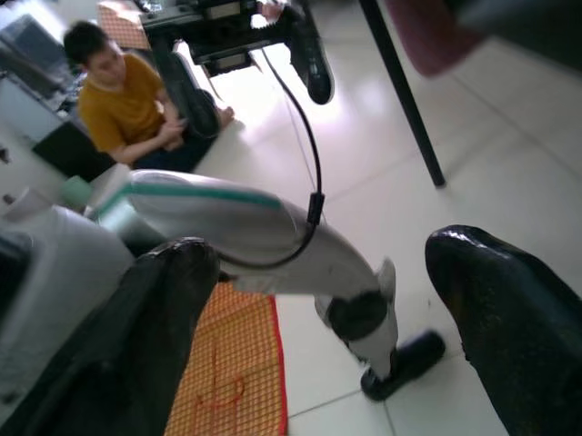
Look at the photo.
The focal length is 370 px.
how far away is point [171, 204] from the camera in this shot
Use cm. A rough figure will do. 26
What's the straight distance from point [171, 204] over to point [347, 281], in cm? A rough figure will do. 23
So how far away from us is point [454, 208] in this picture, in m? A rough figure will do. 0.92
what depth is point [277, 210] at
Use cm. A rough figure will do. 32
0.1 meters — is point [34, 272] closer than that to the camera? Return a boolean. False
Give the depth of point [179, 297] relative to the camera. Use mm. 82
